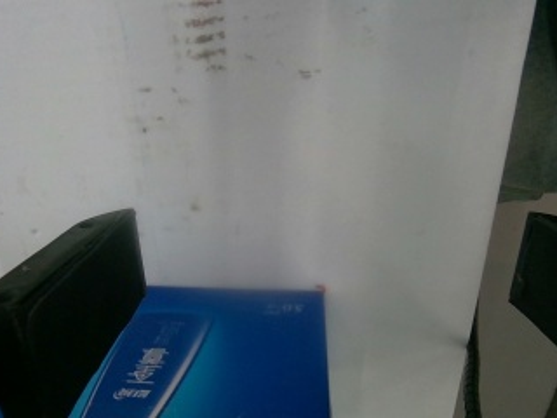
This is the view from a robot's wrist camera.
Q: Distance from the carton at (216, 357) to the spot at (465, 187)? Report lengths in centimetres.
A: 23.8 centimetres
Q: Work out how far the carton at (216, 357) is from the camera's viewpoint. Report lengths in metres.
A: 0.267 metres
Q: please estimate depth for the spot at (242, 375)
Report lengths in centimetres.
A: 25.2 centimetres
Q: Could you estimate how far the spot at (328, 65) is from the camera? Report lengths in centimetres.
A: 28.4 centimetres
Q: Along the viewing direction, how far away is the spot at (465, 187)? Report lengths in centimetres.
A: 30.9 centimetres
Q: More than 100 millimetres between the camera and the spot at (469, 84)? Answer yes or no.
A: yes
